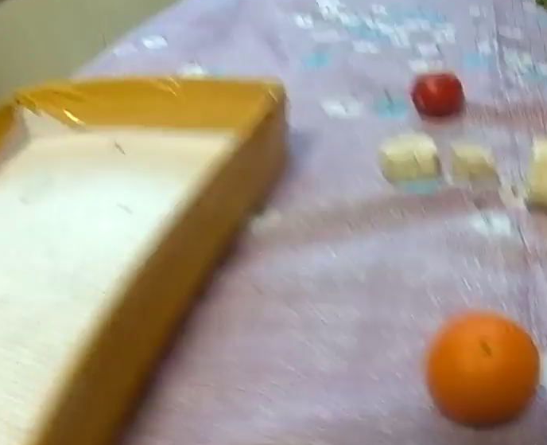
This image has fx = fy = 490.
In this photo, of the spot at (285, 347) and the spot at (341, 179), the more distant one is the spot at (341, 179).
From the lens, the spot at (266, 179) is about 243mm away.
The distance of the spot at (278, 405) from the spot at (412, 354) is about 49mm.
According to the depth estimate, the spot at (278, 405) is 153mm from the camera.
